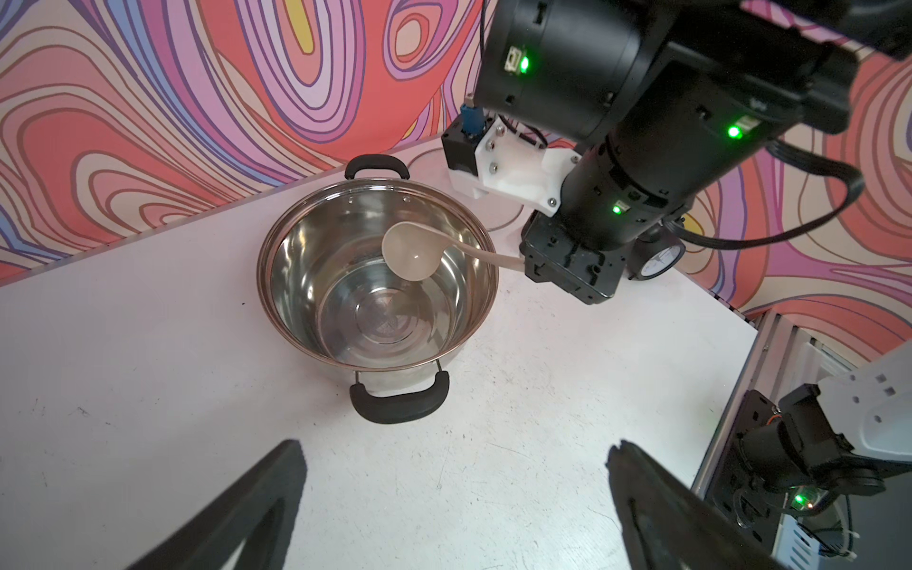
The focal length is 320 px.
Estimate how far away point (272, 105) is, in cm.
50.8
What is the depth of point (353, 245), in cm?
44.4
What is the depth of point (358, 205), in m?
0.424
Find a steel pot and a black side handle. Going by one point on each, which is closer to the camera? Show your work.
Steel pot: pixel (381, 327), depth ≈ 43.5 cm
Black side handle: pixel (400, 408), depth ≈ 26.1 cm
Comparison: 26.1 < 43.5
Answer: black side handle
